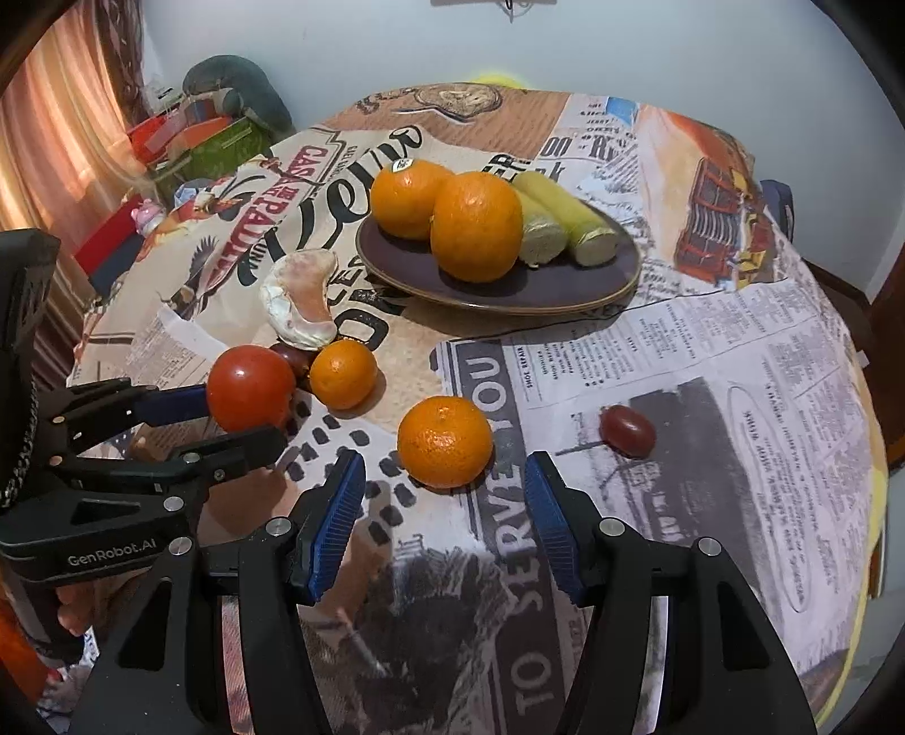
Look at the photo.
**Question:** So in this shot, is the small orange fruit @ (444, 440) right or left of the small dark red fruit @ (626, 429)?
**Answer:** left

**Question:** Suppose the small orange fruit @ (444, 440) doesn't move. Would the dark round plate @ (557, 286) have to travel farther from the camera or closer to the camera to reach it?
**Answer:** closer

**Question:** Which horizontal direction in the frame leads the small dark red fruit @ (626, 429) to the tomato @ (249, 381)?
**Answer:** left

